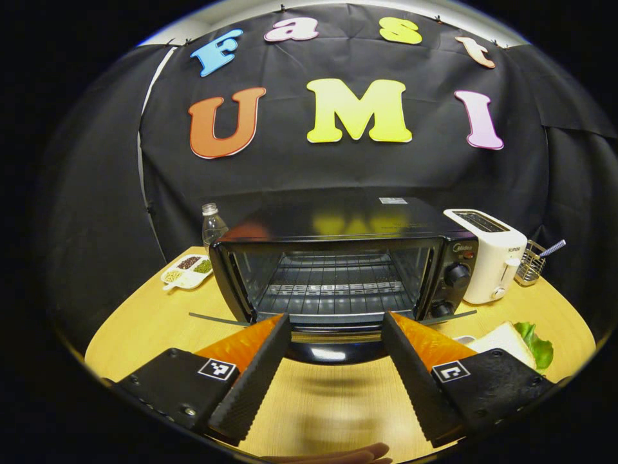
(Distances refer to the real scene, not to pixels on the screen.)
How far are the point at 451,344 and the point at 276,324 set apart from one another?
117mm

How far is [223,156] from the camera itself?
2.021 ft

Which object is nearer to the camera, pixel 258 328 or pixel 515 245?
pixel 258 328

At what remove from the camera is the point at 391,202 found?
1.098 feet

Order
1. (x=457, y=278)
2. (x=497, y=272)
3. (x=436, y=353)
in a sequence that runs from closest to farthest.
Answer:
(x=436, y=353) < (x=457, y=278) < (x=497, y=272)

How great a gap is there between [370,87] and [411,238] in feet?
2.04

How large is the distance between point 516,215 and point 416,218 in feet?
2.26

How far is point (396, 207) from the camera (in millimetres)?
297

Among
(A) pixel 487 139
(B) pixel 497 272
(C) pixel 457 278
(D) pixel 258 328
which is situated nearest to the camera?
(D) pixel 258 328

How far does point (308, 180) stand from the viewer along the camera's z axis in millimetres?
620

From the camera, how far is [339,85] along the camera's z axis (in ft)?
1.63

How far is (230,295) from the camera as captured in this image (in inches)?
10.29

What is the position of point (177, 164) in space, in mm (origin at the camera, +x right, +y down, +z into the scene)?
(-515, -289, 634)

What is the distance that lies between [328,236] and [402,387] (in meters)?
0.25

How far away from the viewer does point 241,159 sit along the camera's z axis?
61.6 cm

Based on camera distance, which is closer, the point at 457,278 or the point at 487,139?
the point at 457,278

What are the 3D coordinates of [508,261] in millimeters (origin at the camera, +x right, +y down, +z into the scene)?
(322, 54, 213)

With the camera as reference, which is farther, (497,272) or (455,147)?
(455,147)

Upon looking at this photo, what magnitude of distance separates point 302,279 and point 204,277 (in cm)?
26.1

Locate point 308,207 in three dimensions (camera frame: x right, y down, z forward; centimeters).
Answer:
(-0.2, -4.6, 34.1)

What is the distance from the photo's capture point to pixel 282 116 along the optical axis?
0.56 m

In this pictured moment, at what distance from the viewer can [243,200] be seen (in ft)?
2.19

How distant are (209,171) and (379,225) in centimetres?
64.0
